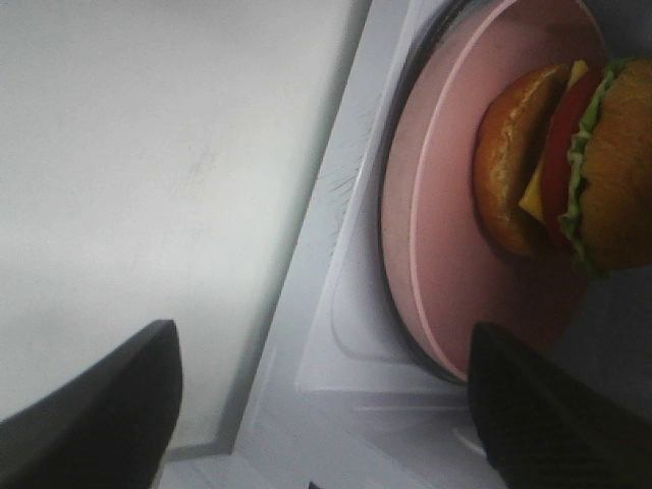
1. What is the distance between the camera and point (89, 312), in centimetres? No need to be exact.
21 centimetres
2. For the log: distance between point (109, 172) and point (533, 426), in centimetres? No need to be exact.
18 centimetres
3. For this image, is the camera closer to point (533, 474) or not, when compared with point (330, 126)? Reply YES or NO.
YES
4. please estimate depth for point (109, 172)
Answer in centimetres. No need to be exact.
21 centimetres
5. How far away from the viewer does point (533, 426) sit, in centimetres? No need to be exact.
9 centimetres
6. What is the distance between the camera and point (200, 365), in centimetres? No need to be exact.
25 centimetres
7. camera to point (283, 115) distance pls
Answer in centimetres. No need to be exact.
26 centimetres
